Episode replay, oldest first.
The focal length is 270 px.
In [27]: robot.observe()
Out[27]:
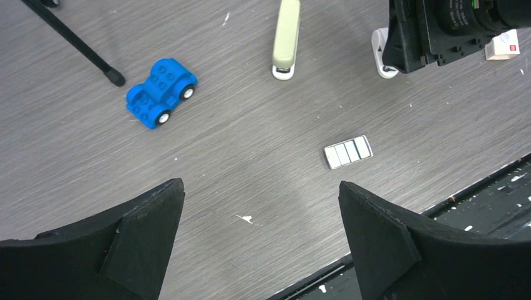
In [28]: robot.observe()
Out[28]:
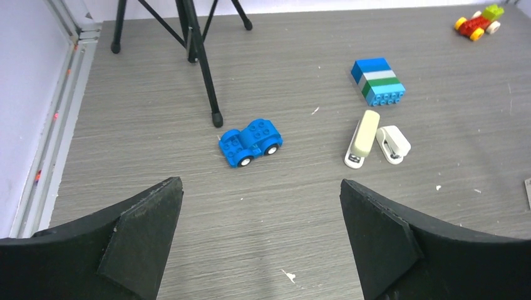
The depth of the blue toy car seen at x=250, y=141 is 41.8 centimeters.
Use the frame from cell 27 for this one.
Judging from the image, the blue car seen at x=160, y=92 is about 9.4 centimeters long.
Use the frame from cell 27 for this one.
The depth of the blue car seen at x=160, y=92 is 34.9 centimeters.
